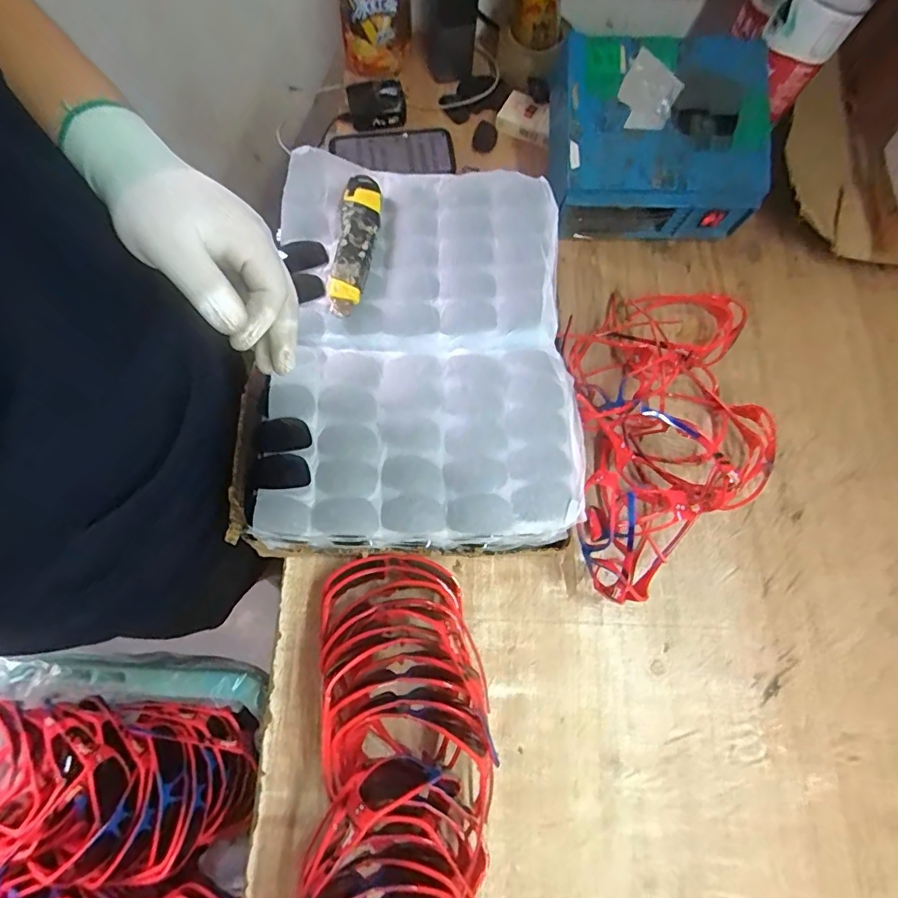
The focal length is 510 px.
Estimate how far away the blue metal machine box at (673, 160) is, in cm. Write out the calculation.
Edges: (548, 136), (771, 136)
Actual span: about 26.7 cm
Span in the image = 771 - 548 = 223 px
Depth = focal length * actual span / span in the image = 510 * 26.7 / 223 = 61.1 cm
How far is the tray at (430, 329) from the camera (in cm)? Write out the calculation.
Edges: (415, 173), (415, 547)
Actual span: about 35.5 cm
Span in the image = 547 - 173 = 374 px
Depth = focal length * actual span / span in the image = 510 * 35.5 / 374 = 48.4 cm
